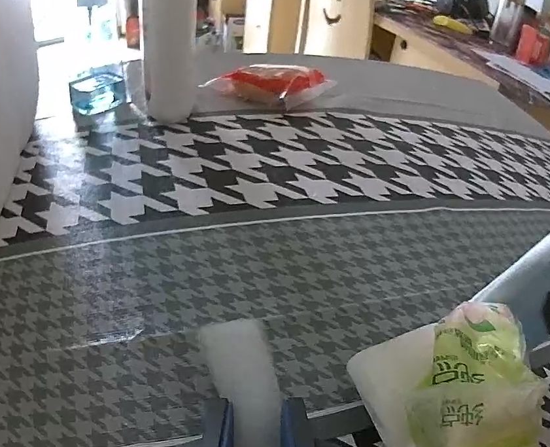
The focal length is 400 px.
In this picture, how far from the camera is the point at [193, 100]? Answer in inches. Just the number. 11.1
In this picture, how far from the camera is the point at [363, 54]? Answer in inches. Just the number. 37.8
In this picture, how far from the camera is the point at [55, 217]? Answer in inches. Just the number. 7.6
